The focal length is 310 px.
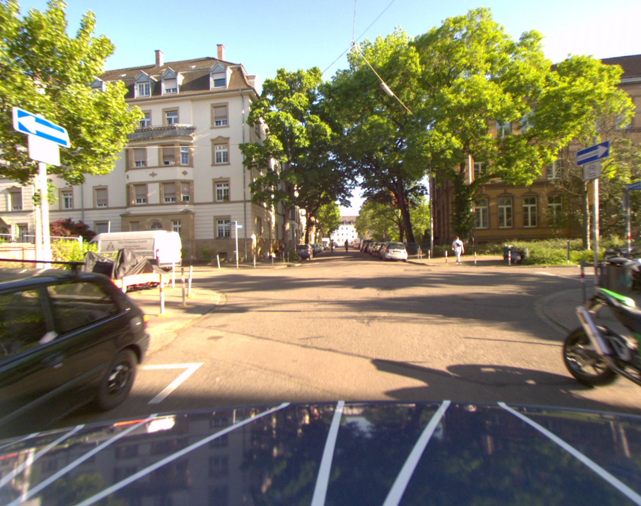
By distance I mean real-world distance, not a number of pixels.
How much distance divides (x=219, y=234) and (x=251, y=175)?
5.77 metres

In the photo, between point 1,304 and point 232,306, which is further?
point 232,306

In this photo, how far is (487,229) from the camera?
29163 millimetres

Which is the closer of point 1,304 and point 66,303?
point 1,304

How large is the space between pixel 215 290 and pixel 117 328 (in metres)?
8.95

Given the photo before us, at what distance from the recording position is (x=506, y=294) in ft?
28.6

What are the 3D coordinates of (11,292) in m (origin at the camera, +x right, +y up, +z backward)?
(-2.54, -0.32, -2.78)

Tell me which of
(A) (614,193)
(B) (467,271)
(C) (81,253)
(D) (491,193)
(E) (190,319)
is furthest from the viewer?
(D) (491,193)

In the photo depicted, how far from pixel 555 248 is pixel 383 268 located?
11217 mm

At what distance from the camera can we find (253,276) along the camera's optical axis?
1549 centimetres

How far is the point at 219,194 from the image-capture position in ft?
89.6

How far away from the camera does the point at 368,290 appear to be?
9946 millimetres

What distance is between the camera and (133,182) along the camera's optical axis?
2772 cm

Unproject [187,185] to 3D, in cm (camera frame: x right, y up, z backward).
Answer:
(-1117, 578, -2717)

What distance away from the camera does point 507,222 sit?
35238mm

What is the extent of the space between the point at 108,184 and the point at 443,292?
3100 centimetres

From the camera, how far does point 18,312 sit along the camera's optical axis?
2.48 meters

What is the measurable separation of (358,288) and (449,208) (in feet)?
84.1

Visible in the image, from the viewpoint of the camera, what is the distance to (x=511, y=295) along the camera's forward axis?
8.47m

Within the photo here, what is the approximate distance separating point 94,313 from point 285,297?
265 inches

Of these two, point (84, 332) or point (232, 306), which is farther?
point (232, 306)

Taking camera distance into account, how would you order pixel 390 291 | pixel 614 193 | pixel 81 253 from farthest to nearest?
pixel 614 193 > pixel 81 253 > pixel 390 291

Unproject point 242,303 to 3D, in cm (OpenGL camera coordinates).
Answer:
(-223, -145, -930)
